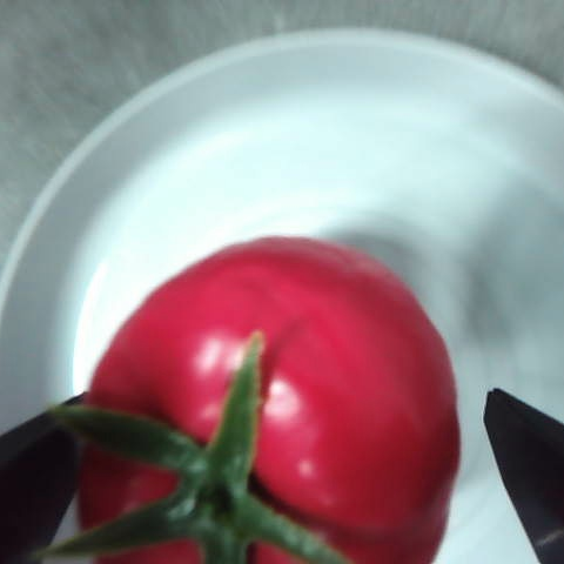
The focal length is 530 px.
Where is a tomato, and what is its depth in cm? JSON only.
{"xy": [357, 458], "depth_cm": 8.0}
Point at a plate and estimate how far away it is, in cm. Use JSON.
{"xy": [413, 149], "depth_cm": 14.4}
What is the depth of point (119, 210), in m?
0.154
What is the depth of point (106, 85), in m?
0.165
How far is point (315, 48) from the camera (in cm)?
13.7
